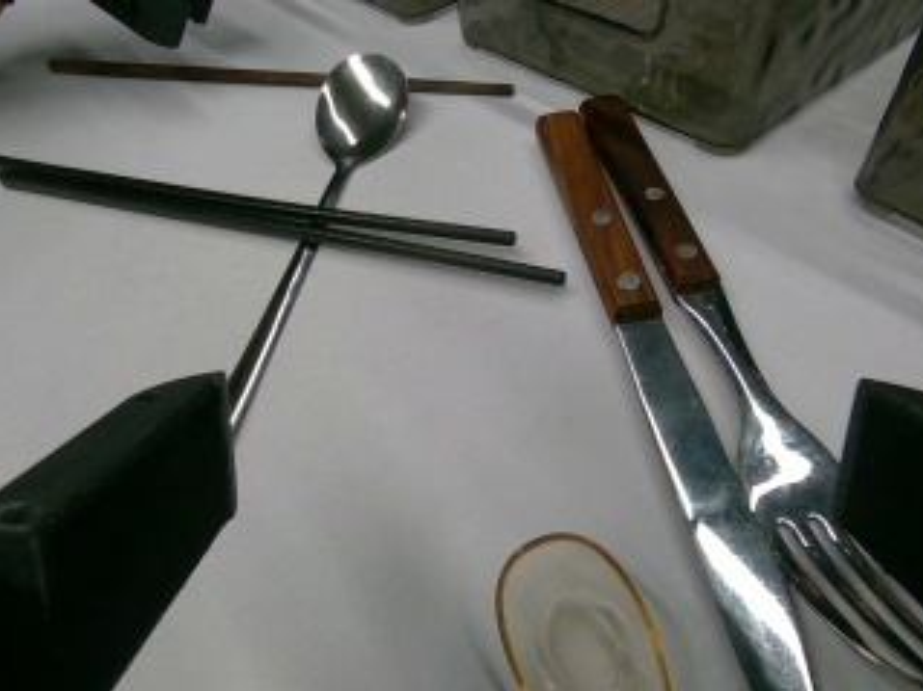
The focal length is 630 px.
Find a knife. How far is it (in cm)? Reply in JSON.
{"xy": [730, 539], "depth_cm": 12.7}
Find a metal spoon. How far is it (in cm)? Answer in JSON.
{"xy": [363, 93], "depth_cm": 23.8}
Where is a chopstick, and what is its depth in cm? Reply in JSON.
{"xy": [65, 65], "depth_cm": 32.8}
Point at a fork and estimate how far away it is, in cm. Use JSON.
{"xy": [785, 461], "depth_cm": 13.6}
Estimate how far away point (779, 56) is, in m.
0.193
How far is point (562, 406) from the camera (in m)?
0.155
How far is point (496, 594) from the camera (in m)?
0.117
